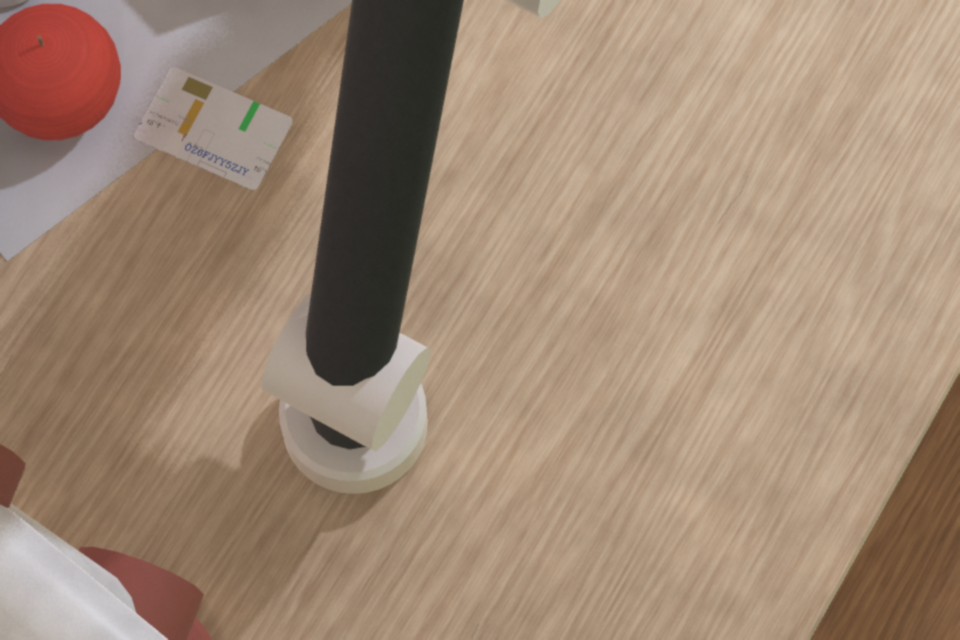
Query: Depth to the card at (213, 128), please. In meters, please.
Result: Roughly 1.68 m.
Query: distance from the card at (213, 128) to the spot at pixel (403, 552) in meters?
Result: Best guess: 0.30 m.
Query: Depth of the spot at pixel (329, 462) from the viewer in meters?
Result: It's 1.57 m away.
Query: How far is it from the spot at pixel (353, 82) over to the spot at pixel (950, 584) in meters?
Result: approx 1.34 m
